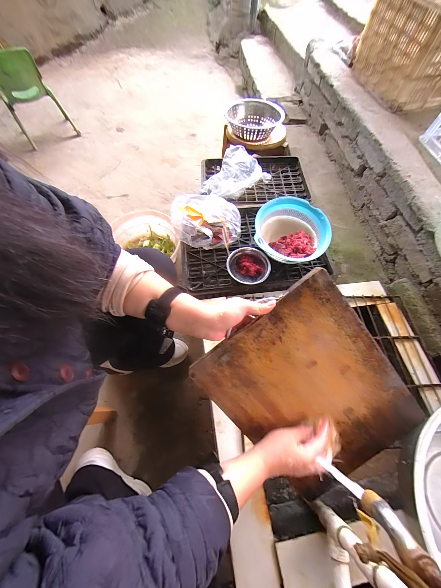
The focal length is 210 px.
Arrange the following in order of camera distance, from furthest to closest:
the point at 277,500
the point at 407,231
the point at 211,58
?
1. the point at 211,58
2. the point at 407,231
3. the point at 277,500

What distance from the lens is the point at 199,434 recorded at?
2.223 feet

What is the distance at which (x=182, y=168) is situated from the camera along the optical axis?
1.20m

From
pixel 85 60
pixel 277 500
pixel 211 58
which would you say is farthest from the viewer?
pixel 85 60

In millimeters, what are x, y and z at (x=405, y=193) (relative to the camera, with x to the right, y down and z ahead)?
(578, -314, 642)

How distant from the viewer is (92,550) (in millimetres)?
166

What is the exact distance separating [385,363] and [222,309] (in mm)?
334

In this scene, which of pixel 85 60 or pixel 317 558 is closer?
pixel 317 558

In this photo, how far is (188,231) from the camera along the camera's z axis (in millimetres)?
625

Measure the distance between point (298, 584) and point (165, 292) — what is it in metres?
0.55

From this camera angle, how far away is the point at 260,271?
647 millimetres

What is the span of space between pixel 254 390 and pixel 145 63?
2.20 meters

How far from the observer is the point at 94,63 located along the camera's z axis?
1.62 meters

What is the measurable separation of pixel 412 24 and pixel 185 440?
1.65 metres

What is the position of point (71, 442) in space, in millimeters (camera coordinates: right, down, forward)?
(-157, 156, 217)

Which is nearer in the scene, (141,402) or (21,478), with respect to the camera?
(21,478)

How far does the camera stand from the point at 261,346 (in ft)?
1.22

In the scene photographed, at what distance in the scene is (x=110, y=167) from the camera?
48.25 inches

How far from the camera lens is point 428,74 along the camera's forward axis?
746 mm

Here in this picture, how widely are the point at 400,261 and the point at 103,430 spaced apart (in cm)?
112.1

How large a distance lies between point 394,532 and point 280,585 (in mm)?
331

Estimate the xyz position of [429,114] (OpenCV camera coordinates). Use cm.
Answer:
(87.2, -74.9, 85.6)

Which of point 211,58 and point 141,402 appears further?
point 211,58
